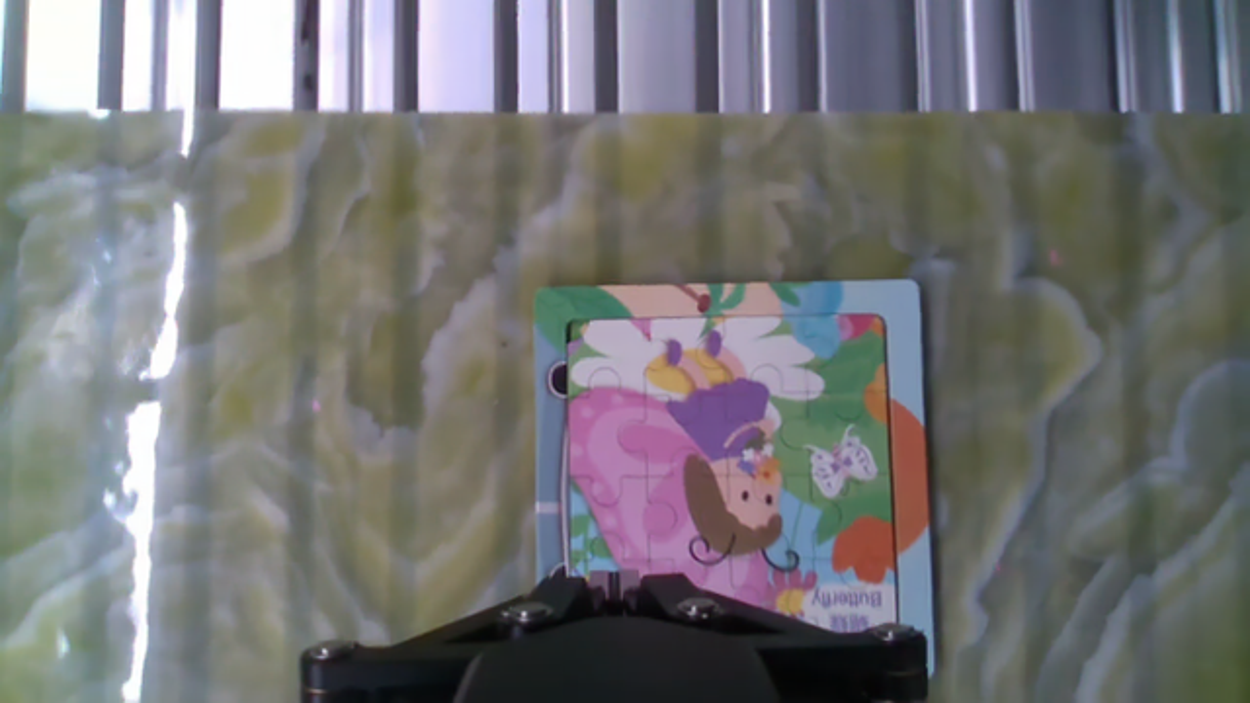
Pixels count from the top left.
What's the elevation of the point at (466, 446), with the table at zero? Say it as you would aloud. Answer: Zero centimetres.
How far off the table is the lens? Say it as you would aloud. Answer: Thirty-four centimetres.
